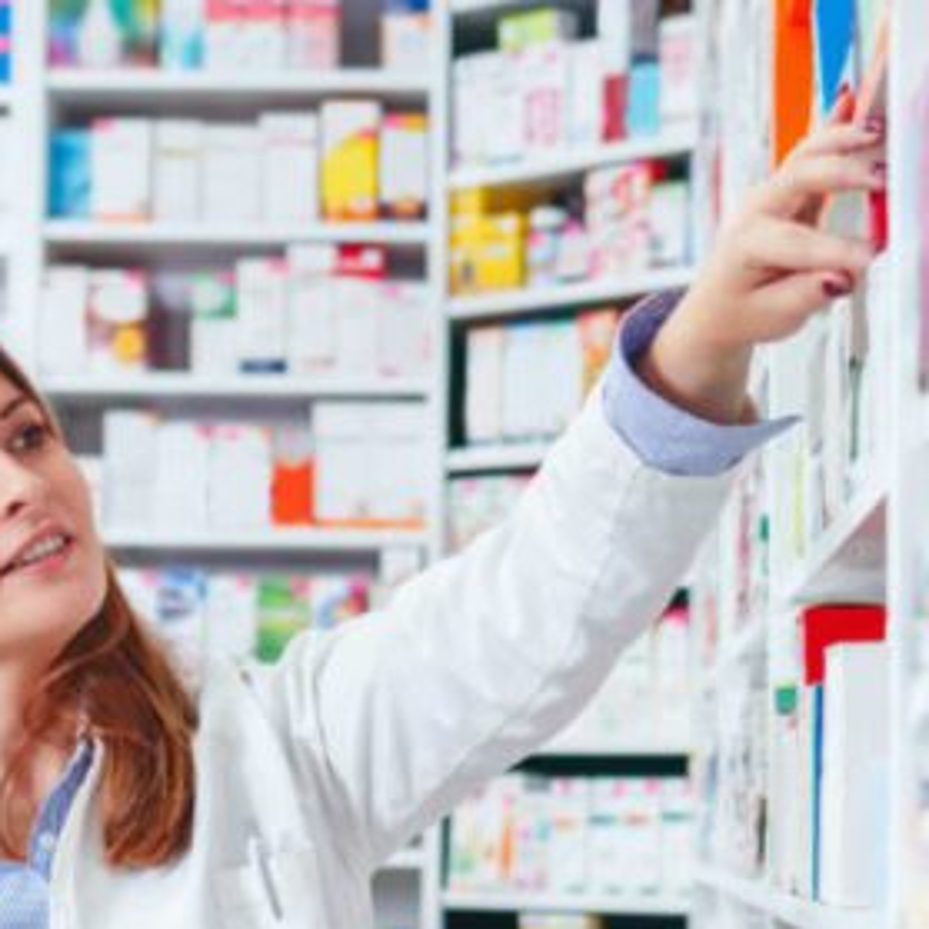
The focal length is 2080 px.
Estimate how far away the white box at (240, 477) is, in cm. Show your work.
Edges: (241, 424), (240, 530)
Real span: about 26.1 cm
Span in the image = sqrt((241 - 240)^2 + (530 - 424)^2) = 106 px
Distance from the camera = focal length * real span / span in the image = 2080 * 26.1 / 106 = 512.2 cm
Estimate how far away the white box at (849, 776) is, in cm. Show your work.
Edges: (857, 643), (852, 907)
Real span: about 20.5 cm
Span in the image = sqrt((857 - 852)^2 + (907 - 643)^2) = 264 px
Distance from the camera = focal length * real span / span in the image = 2080 * 20.5 / 264 = 161.5 cm
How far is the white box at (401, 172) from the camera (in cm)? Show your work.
Edges: (404, 111), (403, 219)
Real span: about 26.5 cm
Span in the image = sqrt((404 - 403)^2 + (219 - 111)^2) = 108 px
Distance from the camera = focal length * real span / span in the image = 2080 * 26.5 / 108 = 510.4 cm
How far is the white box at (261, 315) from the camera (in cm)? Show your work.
Edges: (262, 257), (261, 374)
Real span: about 28.8 cm
Span in the image = sqrt((262 - 261)^2 + (374 - 257)^2) = 117 px
Distance from the camera = focal length * real span / span in the image = 2080 * 28.8 / 117 = 512.0 cm
